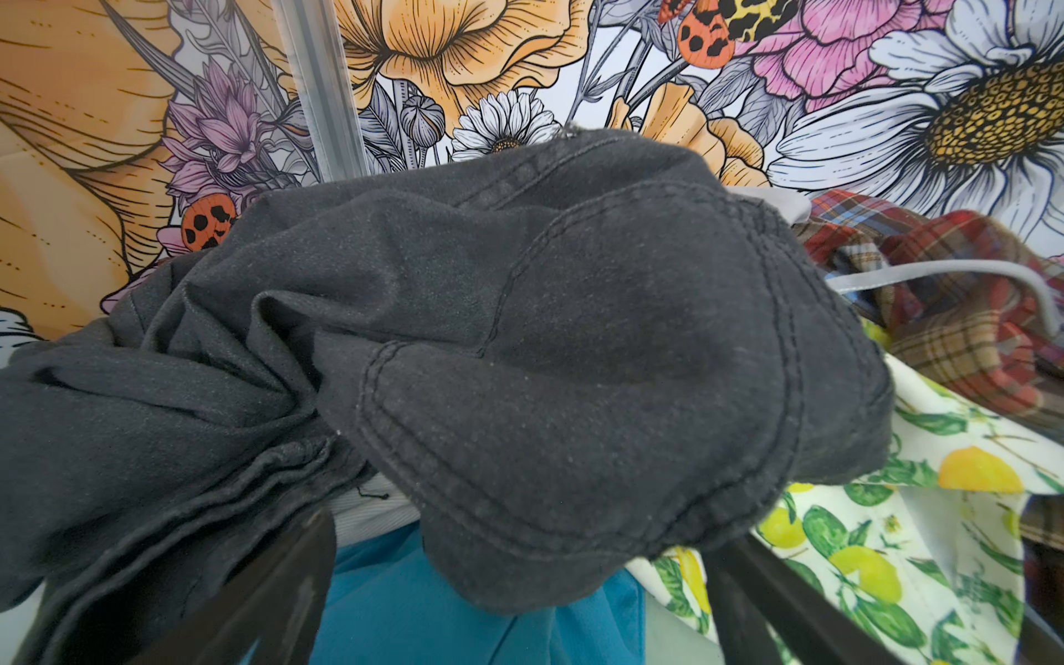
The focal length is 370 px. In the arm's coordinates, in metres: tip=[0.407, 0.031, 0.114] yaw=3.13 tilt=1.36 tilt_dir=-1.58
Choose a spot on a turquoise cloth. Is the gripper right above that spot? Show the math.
Turquoise cloth: pixel (397, 617)
Going straight down, the gripper lands at: (515, 536)
Offset right in the image ≈ -0.035 m
Offset up in the image ≈ -0.006 m
Image right, in the arm's axes = (cos(yaw), sin(yaw)) = (cos(3.13), sin(3.13)) = (-1.000, 0.012)
Image up, in the arm's axes = (-sin(yaw), cos(yaw)) = (-0.012, -1.000)
Move = offset right × image right + offset up × image up = -0.035 × (-1.000, 0.012) + (-0.006) × (-0.012, -1.000) = (0.035, 0.006) m
Goal = tip + move = (0.407, 0.031) + (0.035, 0.006) = (0.442, 0.037) m
Distance to move = √(0.035² + 0.006²) = 0.036 m
Lined up (within 0.02 m)? 0.036 ≥ 0.02, so no
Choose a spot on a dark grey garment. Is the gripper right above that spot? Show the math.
Dark grey garment: pixel (567, 331)
Going straight down, the gripper lands at: (515, 536)
Offset right in the image ≈ 0.015 m
Offset up in the image ≈ 0.048 m
Image right, in the arm's axes = (cos(yaw), sin(yaw)) = (cos(3.13), sin(3.13)) = (-1.000, 0.012)
Image up, in the arm's axes = (-sin(yaw), cos(yaw)) = (-0.012, -1.000)
Move = offset right × image right + offset up × image up = 0.015 × (-1.000, 0.012) + 0.048 × (-0.012, -1.000) = (-0.016, -0.048) m
Goal = tip + move = (0.407, 0.031) + (-0.016, -0.048) = (0.391, -0.017) m
Distance to move = √((-0.016)² + (-0.048)²) = 0.051 m
Lined up (within 0.02 m)? 0.051 ≥ 0.02, so no
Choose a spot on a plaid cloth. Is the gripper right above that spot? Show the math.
Plaid cloth: pixel (962, 322)
Going straight down, the gripper lands at: (515, 536)
Offset right in the image ≈ 0.194 m
Offset up in the image ≈ 0.083 m
Image right, in the arm's axes = (cos(yaw), sin(yaw)) = (cos(3.13), sin(3.13)) = (-1.000, 0.012)
Image up, in the arm's axes = (-sin(yaw), cos(yaw)) = (-0.012, -1.000)
Move = offset right × image right + offset up × image up = 0.194 × (-1.000, 0.012) + 0.083 × (-0.012, -1.000) = (-0.195, -0.081) m
Goal = tip + move = (0.407, 0.031) + (-0.195, -0.081) = (0.212, -0.050) m
Distance to move = √((-0.195)² + (-0.081)²) = 0.211 m
Lined up (within 0.02 m)? 0.211 ≥ 0.02, so no
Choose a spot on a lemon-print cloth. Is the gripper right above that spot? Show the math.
Lemon-print cloth: pixel (906, 546)
Going straight down, the gripper lands at: (515, 536)
Offset right in the image ≈ 0.182 m
Offset up in the image ≈ 0.030 m (measured parallel to the ground, though from here the point appears below the landing spot)
Image right, in the arm's axes = (cos(yaw), sin(yaw)) = (cos(3.13), sin(3.13)) = (-1.000, 0.012)
Image up, in the arm's axes = (-sin(yaw), cos(yaw)) = (-0.012, -1.000)
Move = offset right × image right + offset up × image up = 0.182 × (-1.000, 0.012) + 0.030 × (-0.012, -1.000) = (-0.182, -0.028) m
Goal = tip + move = (0.407, 0.031) + (-0.182, -0.028) = (0.225, 0.003) m
Distance to move = √((-0.182)² + (-0.028)²) = 0.184 m
Lined up (within 0.02 m)? 0.184 ≥ 0.02, so no
